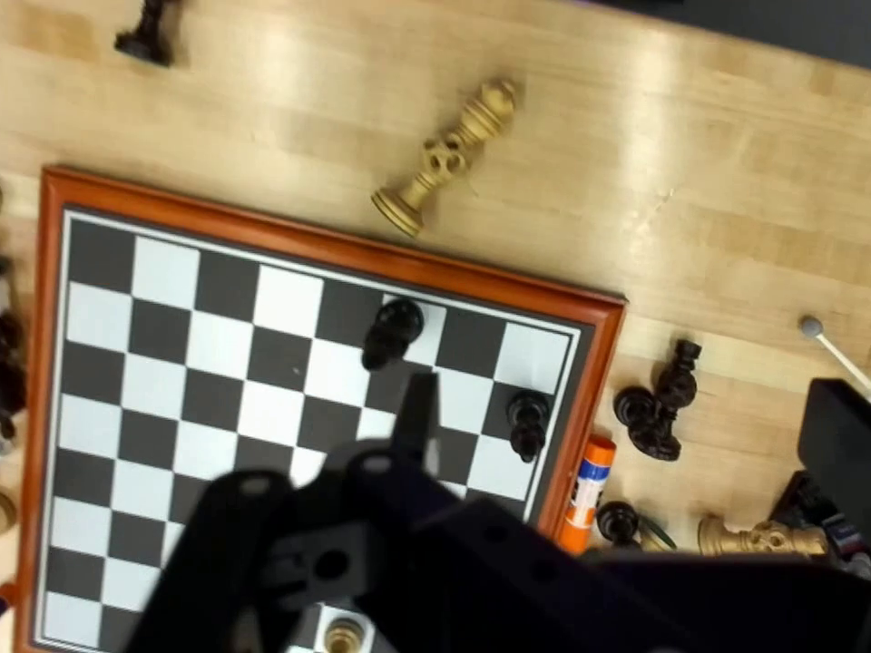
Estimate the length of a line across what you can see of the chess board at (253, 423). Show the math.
Real span ~ 37.2 cm
Edges: (31, 410), (582, 444)
Apparent span = sqrt((582 - 31)**2 + (444 - 410)**2) = 552 px
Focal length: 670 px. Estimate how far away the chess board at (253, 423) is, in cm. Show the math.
Distance = focal length * real span / apparent span = 670 * 37.2 / 552 = 45.2 cm
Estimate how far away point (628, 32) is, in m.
0.392
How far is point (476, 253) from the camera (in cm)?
42.7
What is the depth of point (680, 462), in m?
0.461
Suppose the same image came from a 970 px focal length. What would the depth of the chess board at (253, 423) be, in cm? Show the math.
Distance = focal length * real span / apparent span = 970 * 37.2 / 552 = 65.4 cm
